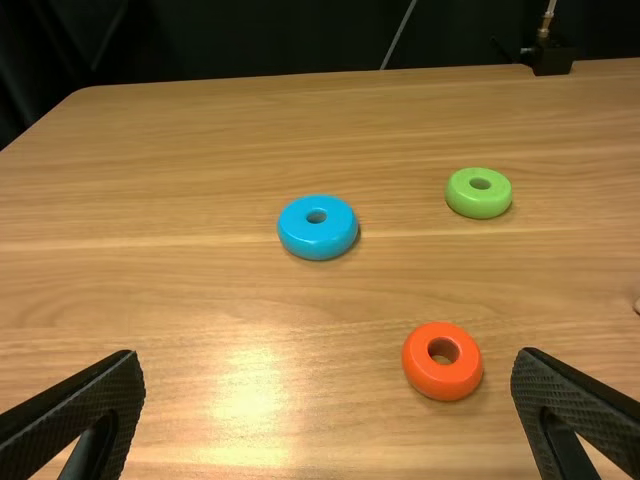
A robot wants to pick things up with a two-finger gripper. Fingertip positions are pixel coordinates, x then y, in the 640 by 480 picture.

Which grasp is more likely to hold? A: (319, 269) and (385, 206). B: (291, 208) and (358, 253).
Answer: B

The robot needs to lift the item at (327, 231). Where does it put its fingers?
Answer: [[265, 237], [370, 227]]

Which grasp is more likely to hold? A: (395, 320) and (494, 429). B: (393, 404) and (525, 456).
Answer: A

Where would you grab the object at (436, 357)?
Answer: [[384, 348], [500, 390]]

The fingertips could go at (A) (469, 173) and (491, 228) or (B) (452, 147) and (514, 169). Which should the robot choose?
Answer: A

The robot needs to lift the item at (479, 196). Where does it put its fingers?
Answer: [[432, 190], [523, 208]]

